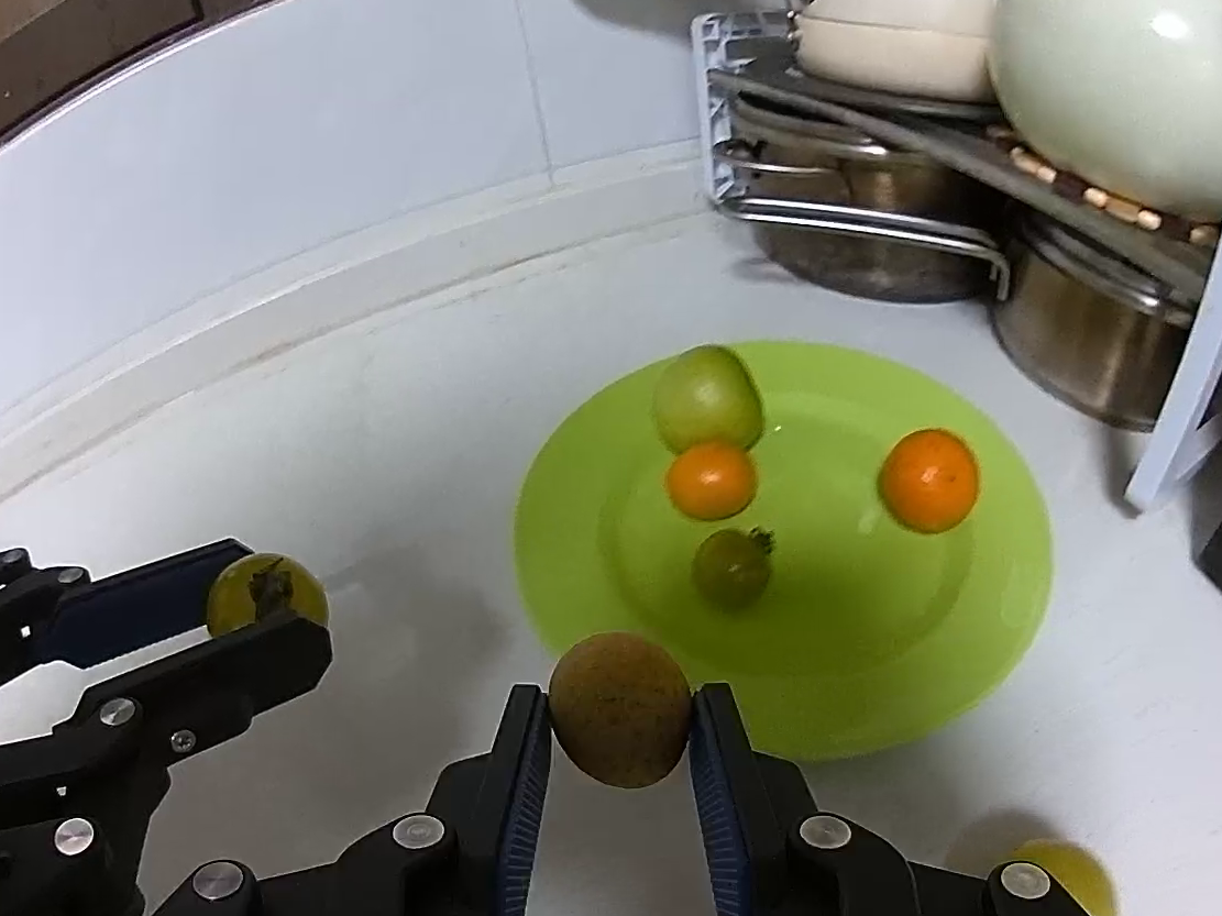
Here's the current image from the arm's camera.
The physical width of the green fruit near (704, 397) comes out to 45 mm.
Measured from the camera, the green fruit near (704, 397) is 276 mm away.
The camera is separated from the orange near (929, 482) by 242 mm.
